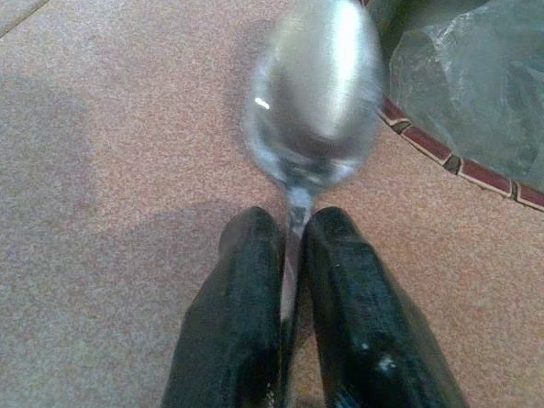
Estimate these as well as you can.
As far as I can tell, pixel (x=487, y=267) is 10.3 centimetres from the camera.
From where the picture was taken, the spoon bowl at (x=316, y=90) is about 11.4 centimetres away.
As far as I can tell, pixel (x=411, y=272) is 10.1 centimetres from the camera.
The distance from the camera to pixel (x=8, y=342) is 8.8 centimetres.
